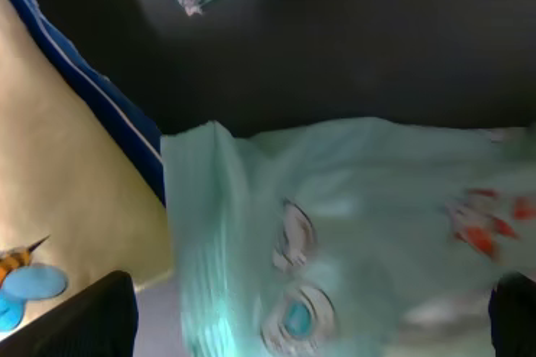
<question>How much should the claw move across and up or down to aim at the pale green packet located at (337, 214) in mm? Just the number. Positive means right and up.</question>
<answer>6, 18</answer>
